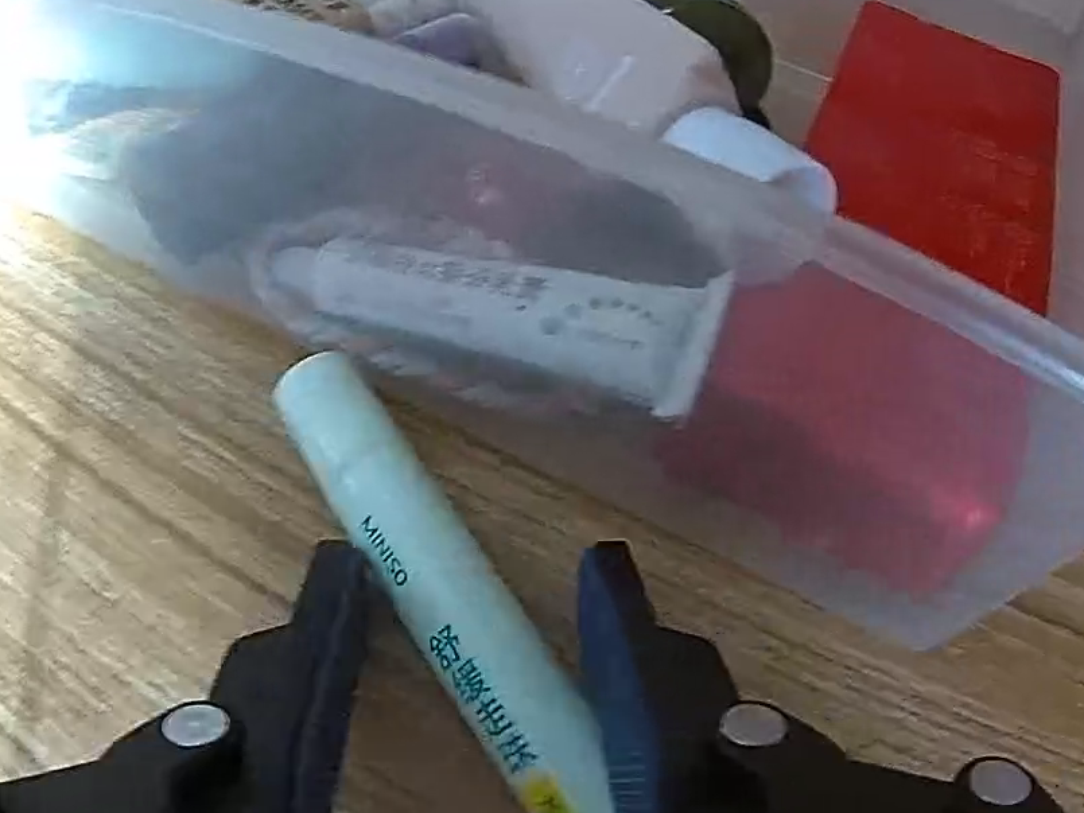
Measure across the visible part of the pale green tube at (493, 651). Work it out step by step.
Actual span ≈ 1.5 cm
Endpoints: (443, 684), (532, 626)
Span in pixels = √((532 - 443)² + (684 - 626)²) = 106 px
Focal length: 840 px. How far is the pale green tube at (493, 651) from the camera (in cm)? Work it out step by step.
Distance from the camera = focal length × actual span / span in pixels = 840 × 1.5 / 106 = 11.9 cm
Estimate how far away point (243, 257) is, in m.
0.143
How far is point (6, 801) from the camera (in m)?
0.067
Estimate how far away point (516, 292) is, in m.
0.107
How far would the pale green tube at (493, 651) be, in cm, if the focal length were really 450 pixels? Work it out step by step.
Distance from the camera = focal length × actual span / span in pixels = 450 × 1.5 / 106 = 6.4 cm
